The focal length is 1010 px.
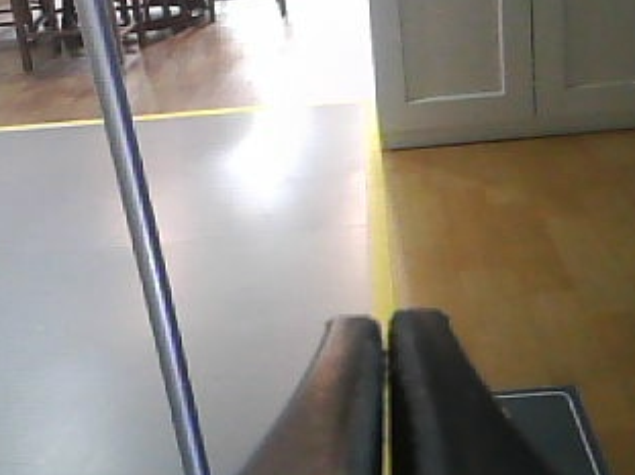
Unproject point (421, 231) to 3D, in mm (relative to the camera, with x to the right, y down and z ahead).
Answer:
(257, -15, 2486)

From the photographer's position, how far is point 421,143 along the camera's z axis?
3051mm

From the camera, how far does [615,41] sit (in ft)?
9.409

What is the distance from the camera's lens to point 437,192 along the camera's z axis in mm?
2691

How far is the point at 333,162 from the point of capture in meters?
3.008

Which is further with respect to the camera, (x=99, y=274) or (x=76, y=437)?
(x=99, y=274)

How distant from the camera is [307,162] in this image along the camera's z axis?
9.984 ft

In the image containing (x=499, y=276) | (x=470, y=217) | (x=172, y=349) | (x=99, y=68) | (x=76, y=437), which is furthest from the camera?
(x=470, y=217)

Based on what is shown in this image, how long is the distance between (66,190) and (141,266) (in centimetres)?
220.0

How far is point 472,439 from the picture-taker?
8.8 centimetres

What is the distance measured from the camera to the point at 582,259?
2218mm

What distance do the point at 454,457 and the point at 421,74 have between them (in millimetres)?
2941

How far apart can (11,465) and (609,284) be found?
1.202 meters

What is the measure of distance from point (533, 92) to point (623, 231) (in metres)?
0.764

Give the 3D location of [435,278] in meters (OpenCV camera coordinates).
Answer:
(0.263, 0.091, 2.246)

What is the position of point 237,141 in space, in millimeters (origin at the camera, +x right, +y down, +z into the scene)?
(-264, -318, 3326)

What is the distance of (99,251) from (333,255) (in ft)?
2.033

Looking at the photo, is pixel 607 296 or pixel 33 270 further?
pixel 33 270

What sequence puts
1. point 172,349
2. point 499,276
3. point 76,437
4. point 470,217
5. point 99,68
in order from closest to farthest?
1. point 99,68
2. point 172,349
3. point 76,437
4. point 499,276
5. point 470,217

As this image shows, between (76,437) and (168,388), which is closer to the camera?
(168,388)

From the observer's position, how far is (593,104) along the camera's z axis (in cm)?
294.5

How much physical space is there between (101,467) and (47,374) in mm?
371

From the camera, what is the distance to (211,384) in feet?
6.474
